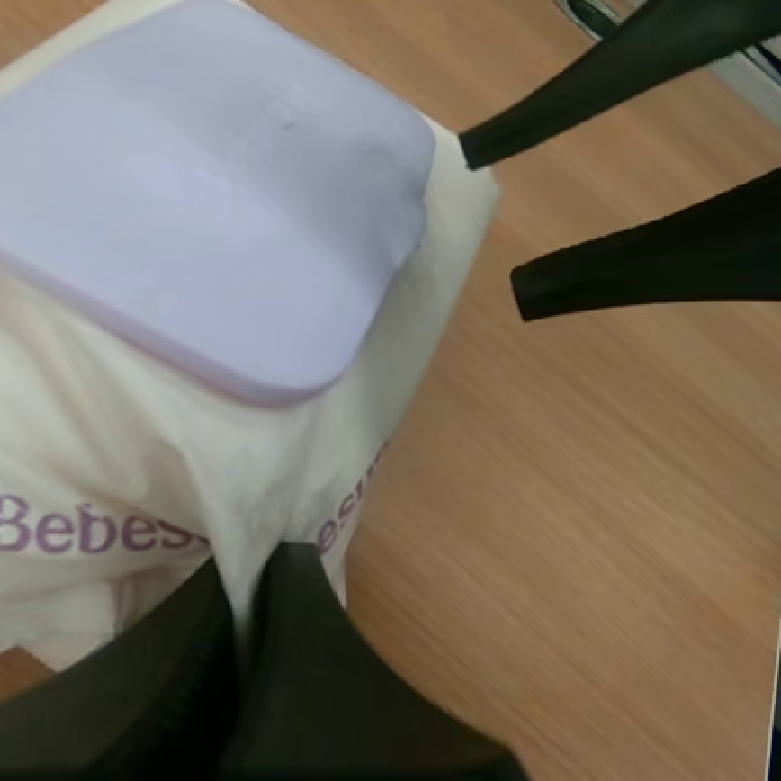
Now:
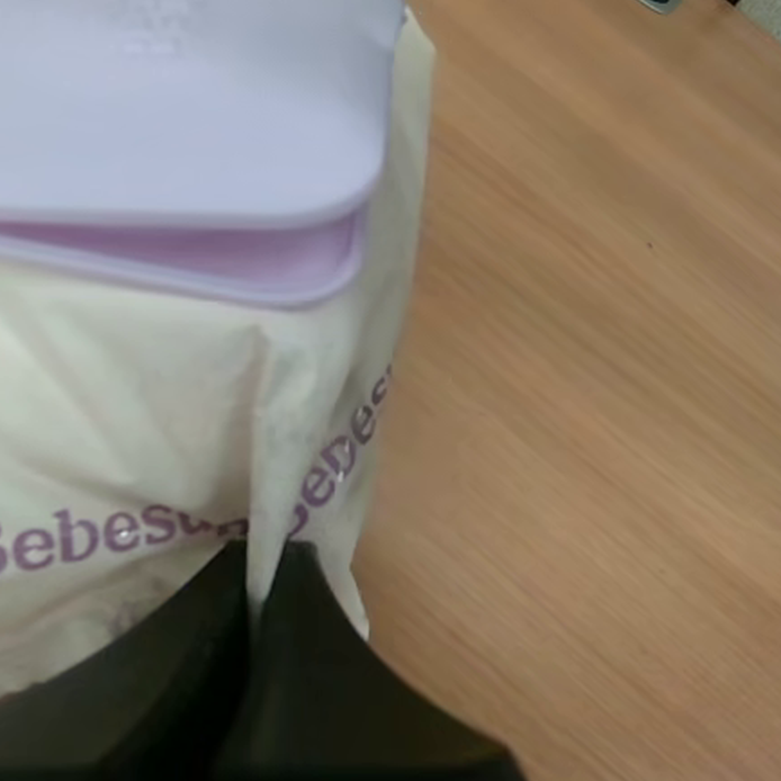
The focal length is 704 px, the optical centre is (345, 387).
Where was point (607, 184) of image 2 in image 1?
[563, 212]
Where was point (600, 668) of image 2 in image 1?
[541, 648]
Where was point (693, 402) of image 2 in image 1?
[635, 413]
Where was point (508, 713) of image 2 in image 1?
[457, 685]
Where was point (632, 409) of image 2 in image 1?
[579, 418]
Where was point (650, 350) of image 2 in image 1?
[597, 365]
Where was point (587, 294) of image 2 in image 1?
hidden
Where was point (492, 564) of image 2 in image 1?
[446, 552]
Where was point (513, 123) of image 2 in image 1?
hidden
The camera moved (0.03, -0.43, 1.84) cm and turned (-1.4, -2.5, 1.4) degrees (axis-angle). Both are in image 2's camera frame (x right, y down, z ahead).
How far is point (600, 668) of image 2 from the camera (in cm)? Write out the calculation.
Same point in image 1: (541, 648)
Lens distortion: small
Without the rotation = (541, 648) rotated by (1.4, 2.5, -1.4) degrees = (579, 627)
Parallax in y = 627 - 668 = -41 px
Pixels from centre = 627 - 387 = 240 px
Depth = (focal length * move down - pixels from centre * move ahead) / parallax = (704 * (-0.43) - 240 * 1.84) / (-41) = (-302.72 - 441.6) / (-41) = -744.32 / (-41) = 18.2 cm
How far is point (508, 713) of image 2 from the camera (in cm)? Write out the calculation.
Same point in image 1: (457, 685)
Lens distortion: small
Without the rotation = (457, 685) rotated by (1.4, 2.5, -1.4) degrees = (495, 664)
Parallax in y = 664 - 713 = -49 px
Pixels from centre = 664 - 387 = 277 px
Depth = (focal length * move down - pixels from centre * move ahead) / parallax = (704 * (-0.43) - 277 * 1.84) / (-49) = (-302.72 - 509.68) / (-49) = -812.4 / (-49) = 16.6 cm
